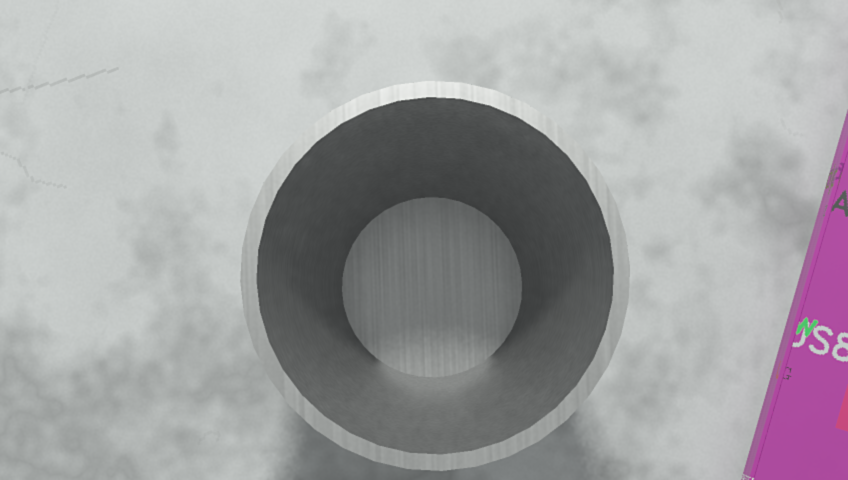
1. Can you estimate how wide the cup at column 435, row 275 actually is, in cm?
7.2 centimeters
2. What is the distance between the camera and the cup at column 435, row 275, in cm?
40.0 centimeters
